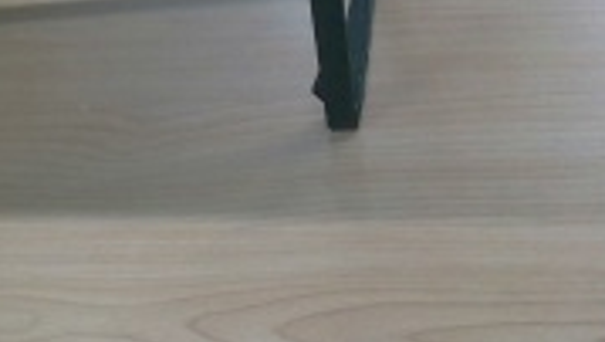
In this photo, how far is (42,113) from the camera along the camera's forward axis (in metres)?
0.32

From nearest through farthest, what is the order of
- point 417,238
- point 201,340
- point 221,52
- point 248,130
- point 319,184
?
point 201,340 → point 417,238 → point 319,184 → point 248,130 → point 221,52

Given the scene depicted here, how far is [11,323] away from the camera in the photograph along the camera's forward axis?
0.699ft

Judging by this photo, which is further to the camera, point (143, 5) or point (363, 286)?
point (143, 5)

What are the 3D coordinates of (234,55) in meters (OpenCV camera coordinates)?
(-0.032, -0.054, 0.342)

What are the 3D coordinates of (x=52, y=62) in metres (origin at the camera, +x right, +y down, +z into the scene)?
(-0.129, -0.056, 0.366)

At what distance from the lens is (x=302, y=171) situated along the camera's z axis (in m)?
0.26

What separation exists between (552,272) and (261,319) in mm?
79

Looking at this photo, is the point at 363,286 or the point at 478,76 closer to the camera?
the point at 363,286

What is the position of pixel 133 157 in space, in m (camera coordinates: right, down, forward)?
(-0.065, -0.005, 0.280)

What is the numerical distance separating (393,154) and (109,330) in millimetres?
113

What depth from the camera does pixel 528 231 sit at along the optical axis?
221 millimetres

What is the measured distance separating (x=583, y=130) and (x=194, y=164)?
135mm

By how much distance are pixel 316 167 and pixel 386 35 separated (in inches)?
4.15

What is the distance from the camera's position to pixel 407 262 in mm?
216

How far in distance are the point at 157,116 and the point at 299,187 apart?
85mm

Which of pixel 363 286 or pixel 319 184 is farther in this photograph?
pixel 319 184

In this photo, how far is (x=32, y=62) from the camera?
37.0 cm

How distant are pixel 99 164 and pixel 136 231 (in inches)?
1.93

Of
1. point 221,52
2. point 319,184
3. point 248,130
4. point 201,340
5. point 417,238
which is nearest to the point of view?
point 201,340

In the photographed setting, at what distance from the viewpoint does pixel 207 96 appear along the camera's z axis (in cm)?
31.4

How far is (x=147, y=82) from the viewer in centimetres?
33.2

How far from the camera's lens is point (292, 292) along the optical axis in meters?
0.21
